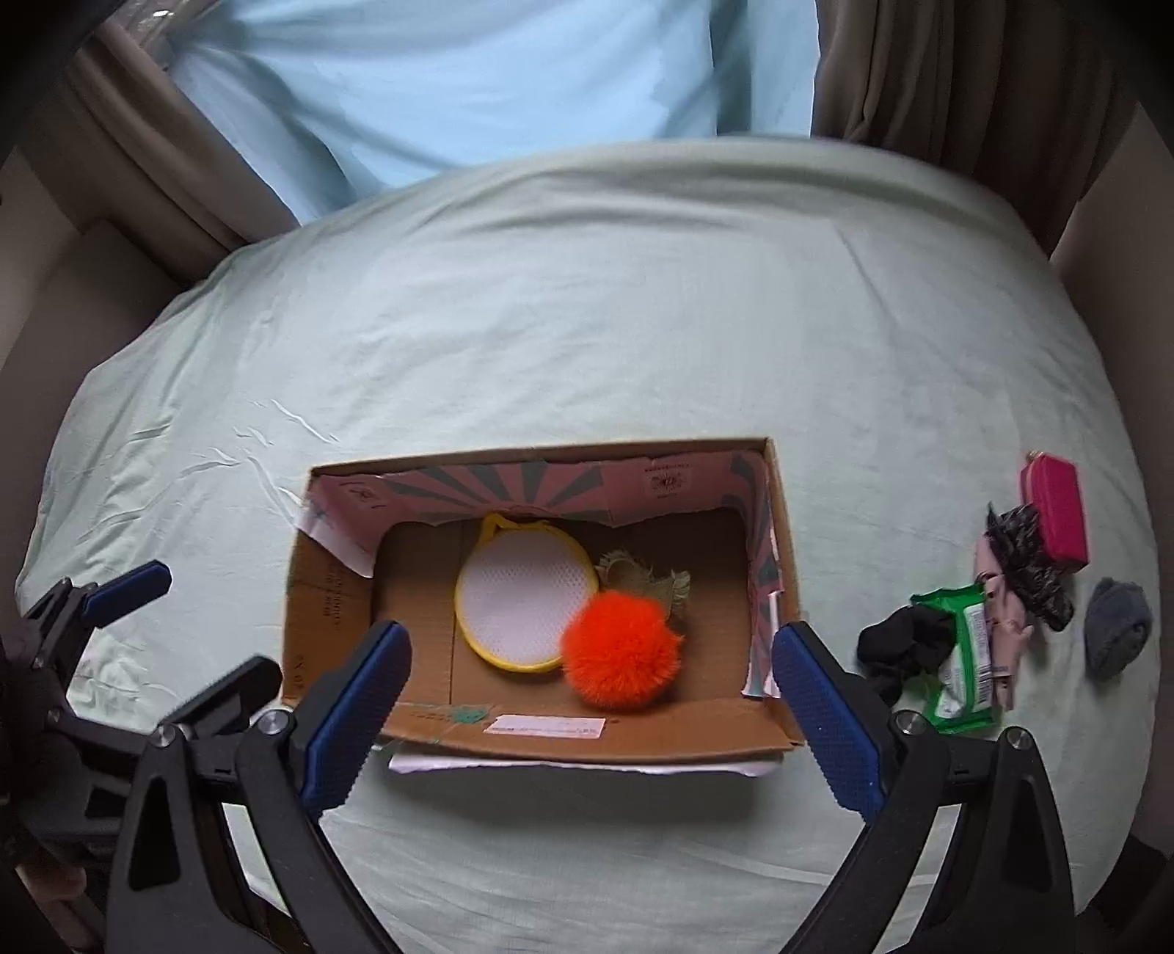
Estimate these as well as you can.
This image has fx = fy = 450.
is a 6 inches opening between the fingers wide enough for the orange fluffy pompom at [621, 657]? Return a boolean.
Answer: True
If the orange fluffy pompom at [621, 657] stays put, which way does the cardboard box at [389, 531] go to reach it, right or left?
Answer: Right
